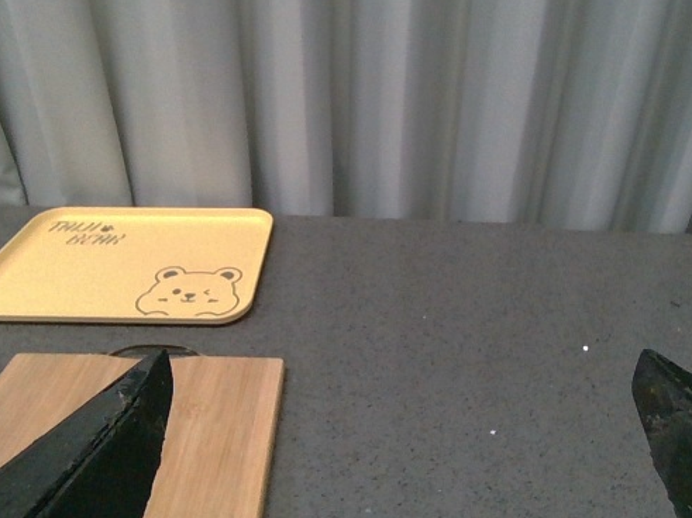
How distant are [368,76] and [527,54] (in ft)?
0.60

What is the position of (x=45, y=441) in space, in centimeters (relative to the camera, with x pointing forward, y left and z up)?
(7.6, 4.0, -2.4)

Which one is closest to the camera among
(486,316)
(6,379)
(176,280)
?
(6,379)

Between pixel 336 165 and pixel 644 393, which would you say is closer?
pixel 644 393

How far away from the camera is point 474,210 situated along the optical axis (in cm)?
74.3

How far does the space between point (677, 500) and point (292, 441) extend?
0.37m

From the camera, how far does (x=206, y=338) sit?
53.5 cm

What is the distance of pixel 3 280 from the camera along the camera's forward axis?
61.6 centimetres

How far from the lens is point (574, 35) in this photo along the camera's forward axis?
0.63 meters

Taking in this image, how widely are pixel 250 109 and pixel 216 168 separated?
0.281 ft

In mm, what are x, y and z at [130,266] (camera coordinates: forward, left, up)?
(639, 246, -8)

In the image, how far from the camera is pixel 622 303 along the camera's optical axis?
587 mm

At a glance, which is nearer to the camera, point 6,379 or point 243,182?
point 6,379

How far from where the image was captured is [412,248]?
0.69m

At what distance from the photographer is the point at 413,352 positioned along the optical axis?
20.42 inches

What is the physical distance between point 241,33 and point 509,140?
0.34 m

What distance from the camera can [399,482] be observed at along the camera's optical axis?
40.3 cm

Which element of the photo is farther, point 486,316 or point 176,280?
point 176,280

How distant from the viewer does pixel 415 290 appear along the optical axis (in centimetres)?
60.5

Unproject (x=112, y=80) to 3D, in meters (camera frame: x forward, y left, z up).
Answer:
(0.669, 0.284, 0.217)

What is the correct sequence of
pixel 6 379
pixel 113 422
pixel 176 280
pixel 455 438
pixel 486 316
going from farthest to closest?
pixel 176 280, pixel 486 316, pixel 6 379, pixel 455 438, pixel 113 422

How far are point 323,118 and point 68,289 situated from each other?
1.142 feet

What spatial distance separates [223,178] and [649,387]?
66.4 centimetres
